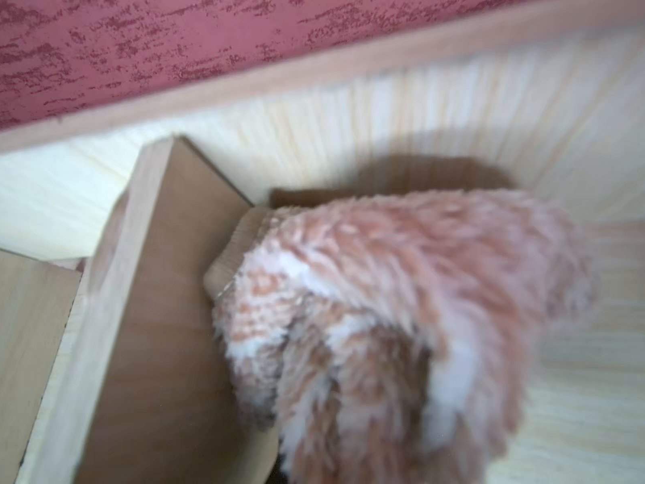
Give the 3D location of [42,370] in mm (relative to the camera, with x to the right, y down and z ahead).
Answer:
(-203, 86, 198)

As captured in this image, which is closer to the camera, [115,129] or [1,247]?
[115,129]

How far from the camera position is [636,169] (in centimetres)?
7.6

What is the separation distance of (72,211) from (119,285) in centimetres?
8.8

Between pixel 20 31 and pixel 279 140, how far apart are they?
462 millimetres

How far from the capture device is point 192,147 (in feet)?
0.287

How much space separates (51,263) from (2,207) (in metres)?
0.100

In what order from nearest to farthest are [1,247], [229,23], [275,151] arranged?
[275,151]
[1,247]
[229,23]

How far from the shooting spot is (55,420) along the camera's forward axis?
0.202 feet

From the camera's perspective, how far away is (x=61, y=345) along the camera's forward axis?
207 millimetres

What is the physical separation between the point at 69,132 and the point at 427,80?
10.8 centimetres

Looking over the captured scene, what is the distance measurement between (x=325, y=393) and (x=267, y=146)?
67 mm

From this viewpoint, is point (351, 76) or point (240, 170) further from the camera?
point (240, 170)

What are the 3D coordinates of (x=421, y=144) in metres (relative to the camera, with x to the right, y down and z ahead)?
(0.029, -0.026, 0.078)

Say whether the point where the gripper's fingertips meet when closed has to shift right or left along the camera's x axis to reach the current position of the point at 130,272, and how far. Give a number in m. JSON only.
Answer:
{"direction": "left", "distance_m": 0.051}

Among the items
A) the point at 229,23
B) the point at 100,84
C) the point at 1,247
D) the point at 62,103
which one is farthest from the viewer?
the point at 62,103

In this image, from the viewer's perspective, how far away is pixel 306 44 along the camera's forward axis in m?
0.317

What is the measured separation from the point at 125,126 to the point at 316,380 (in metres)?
0.086

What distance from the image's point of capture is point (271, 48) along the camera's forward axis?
1.057 ft

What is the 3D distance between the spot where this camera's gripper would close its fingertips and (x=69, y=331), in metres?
0.226

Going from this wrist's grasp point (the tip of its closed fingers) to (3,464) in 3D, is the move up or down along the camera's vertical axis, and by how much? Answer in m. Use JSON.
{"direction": "down", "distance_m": 0.086}

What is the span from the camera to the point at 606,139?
6.9cm

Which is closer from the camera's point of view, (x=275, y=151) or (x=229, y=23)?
(x=275, y=151)

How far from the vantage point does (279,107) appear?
7.3 cm

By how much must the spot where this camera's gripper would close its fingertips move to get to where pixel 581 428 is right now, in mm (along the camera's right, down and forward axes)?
(101, 20, 11)

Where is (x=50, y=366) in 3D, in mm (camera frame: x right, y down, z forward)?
(-201, 86, 202)

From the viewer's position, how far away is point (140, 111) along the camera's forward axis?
82mm
